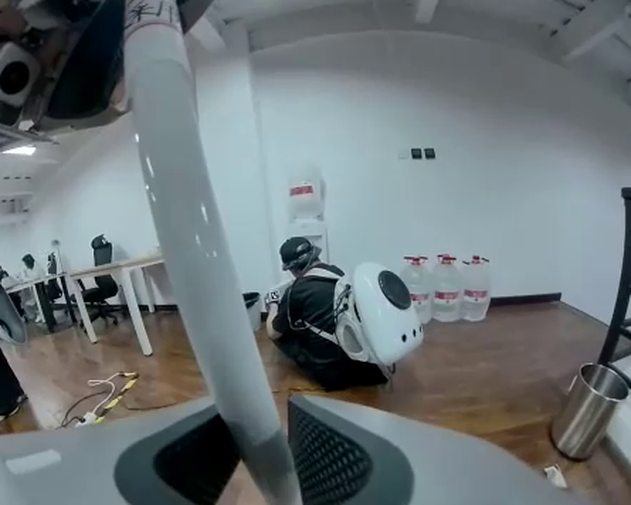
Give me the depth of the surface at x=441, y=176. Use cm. 177.1
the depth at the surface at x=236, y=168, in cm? 170.9
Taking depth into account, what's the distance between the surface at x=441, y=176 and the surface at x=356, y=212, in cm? 80.5
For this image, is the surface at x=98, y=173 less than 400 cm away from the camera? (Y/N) Y
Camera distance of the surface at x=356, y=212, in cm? 189.0
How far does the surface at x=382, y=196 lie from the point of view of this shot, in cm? 185.1
